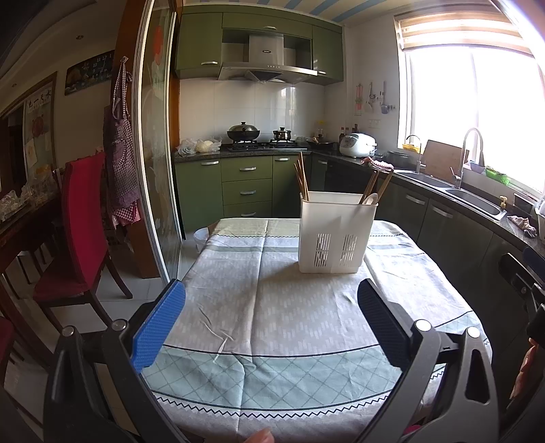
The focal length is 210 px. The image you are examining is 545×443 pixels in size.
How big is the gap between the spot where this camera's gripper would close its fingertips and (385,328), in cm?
7.7

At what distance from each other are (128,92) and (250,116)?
4.846ft

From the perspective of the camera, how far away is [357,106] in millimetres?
1852

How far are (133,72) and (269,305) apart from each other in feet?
3.242

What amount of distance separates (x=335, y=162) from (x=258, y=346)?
157.5cm

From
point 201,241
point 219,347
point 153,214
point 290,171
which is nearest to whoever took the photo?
point 219,347

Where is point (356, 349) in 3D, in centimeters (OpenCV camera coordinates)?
(12.8, 18.8, 25.4)

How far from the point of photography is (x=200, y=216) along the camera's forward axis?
189.4cm

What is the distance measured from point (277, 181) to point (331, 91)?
54.00 inches

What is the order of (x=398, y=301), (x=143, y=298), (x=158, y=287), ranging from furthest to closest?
(x=158, y=287) > (x=143, y=298) > (x=398, y=301)

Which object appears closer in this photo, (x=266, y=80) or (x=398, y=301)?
(x=398, y=301)

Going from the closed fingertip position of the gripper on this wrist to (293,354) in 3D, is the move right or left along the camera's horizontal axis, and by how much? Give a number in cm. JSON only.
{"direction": "right", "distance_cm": 3.3}

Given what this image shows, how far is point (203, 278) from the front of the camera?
40.5 cm

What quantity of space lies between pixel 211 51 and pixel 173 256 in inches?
71.67

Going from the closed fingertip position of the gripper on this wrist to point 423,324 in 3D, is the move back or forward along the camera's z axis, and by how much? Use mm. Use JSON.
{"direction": "back", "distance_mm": 69}

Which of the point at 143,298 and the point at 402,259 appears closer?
the point at 402,259

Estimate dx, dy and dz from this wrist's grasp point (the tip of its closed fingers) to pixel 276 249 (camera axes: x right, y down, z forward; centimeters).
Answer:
(1.4, 2.9, 38.0)

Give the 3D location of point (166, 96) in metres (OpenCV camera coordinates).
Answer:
(-0.802, -0.974, 1.247)

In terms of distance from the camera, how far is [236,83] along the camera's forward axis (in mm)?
1916

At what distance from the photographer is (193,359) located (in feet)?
0.781

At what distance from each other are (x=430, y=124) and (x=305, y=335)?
1.871 m

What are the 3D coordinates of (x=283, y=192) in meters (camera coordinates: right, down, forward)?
(0.120, -0.303, 2.030)

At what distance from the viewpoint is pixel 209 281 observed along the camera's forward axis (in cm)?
39.6

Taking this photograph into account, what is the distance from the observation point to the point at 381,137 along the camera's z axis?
5.486ft

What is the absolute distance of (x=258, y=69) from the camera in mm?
1554

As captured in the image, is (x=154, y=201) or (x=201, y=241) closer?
(x=154, y=201)

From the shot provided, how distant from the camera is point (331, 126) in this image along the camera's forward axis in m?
2.236
